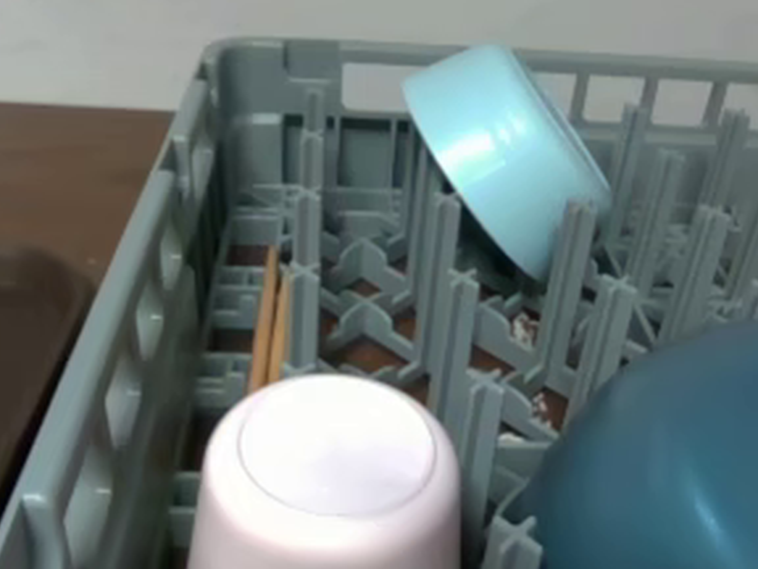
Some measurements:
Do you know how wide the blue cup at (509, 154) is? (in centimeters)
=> Approx. 5.7 centimeters
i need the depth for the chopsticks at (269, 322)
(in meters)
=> Approx. 0.371 meters
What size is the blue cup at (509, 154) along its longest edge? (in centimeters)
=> Approx. 9.2 centimeters
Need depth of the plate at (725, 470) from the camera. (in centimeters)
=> Approx. 20.1 centimeters
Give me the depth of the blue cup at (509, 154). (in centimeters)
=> Approx. 35.6 centimeters
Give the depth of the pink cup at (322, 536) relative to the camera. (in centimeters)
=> Approx. 17.0 centimeters
